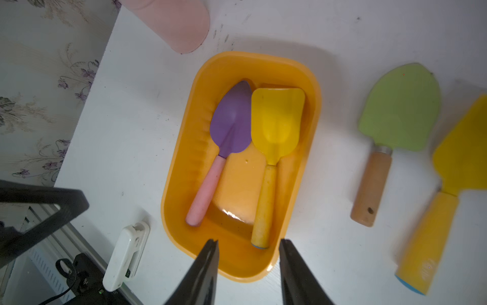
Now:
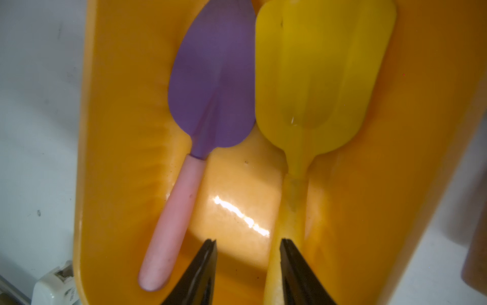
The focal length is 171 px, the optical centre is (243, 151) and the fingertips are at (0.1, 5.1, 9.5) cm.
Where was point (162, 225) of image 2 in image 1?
[201, 189]
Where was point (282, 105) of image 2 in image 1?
[264, 132]
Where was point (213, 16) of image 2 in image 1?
[233, 92]
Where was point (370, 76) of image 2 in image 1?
[298, 121]
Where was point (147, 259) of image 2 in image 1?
[192, 208]
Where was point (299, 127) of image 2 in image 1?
[272, 143]
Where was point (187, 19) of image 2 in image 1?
[221, 94]
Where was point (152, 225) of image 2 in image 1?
[194, 193]
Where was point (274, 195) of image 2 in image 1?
[260, 177]
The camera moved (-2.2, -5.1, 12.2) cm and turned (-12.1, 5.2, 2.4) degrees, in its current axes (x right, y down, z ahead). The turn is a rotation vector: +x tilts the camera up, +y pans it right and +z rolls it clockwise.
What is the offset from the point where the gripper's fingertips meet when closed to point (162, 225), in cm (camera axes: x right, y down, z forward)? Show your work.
Match in image 1: (201, 189)
Lens distortion: small
Without the rotation = (201, 189) rotated by (12.1, -5.2, -2.4) degrees = (186, 155)
Parallax in y = 155 - 225 = -70 px
Pixels from centre = 155 - 151 = 4 px
Depth = (focal length * move down - pixels from centre * move ahead) / parallax = (171 * (-5.1) - 4 * 12.2) / (-70) = (-872.1 - 48.8) / (-70) = -920.9 / (-70) = 13.2 cm
Right of the camera: about -6.2 cm
Down from the camera: about 5.3 cm
Offset = (right, down, depth) - fingertips = (-6.2, 5.3, 13.2) - (0.1, 5.1, 9.5) = (-6.3, 0.2, 3.7) cm
Between the fingers? no
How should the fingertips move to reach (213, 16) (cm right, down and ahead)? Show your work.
Match in image 1: (233, 92)
Lens distortion: small
Without the rotation = (233, 92) rotated by (12.1, -5.2, -2.4) degrees = (212, 48)
Parallax in y = 48 - 16 = 32 px
Pixels from centre = 48 - 151 = -103 px
Depth = (focal length * move down - pixels from centre * move ahead) / parallax = (171 * (-5.1) - (-103) * 12.2) / 32 = (-872.1 - (-1256.6)) / 32 = 384.5 / 32 = 12.0 cm
Right of the camera: about -2.1 cm
Down from the camera: about -8.9 cm
Offset = (right, down, depth) - fingertips = (-2.1, -8.9, 12.0) - (0.1, 5.1, 9.5) = (-2.2, -14.0, 2.5) cm
Between the fingers? no
